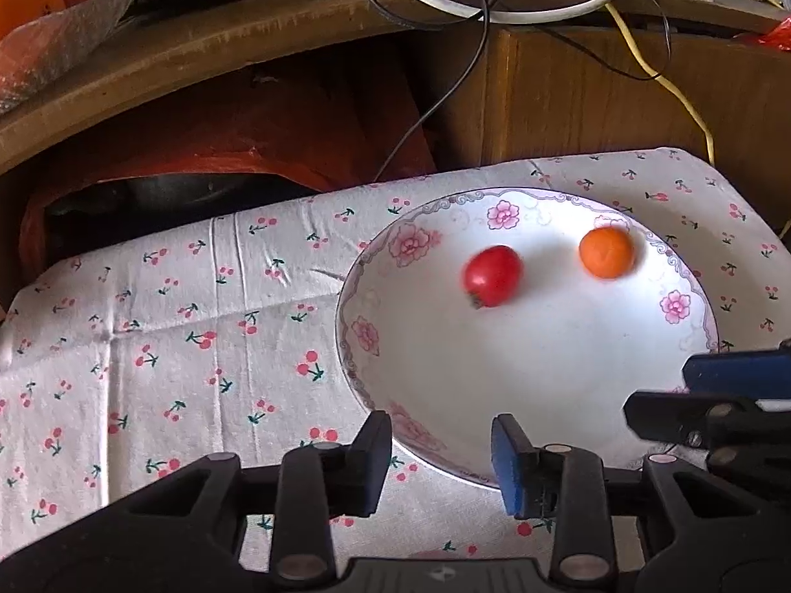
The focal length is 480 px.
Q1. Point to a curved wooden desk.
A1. (310, 24)

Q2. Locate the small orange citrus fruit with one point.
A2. (608, 253)

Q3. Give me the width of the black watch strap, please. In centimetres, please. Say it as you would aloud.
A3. No black watch strap in this image

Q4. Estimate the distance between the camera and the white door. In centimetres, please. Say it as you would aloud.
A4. Not visible

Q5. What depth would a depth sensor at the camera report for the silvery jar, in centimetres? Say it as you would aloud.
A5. Not in view

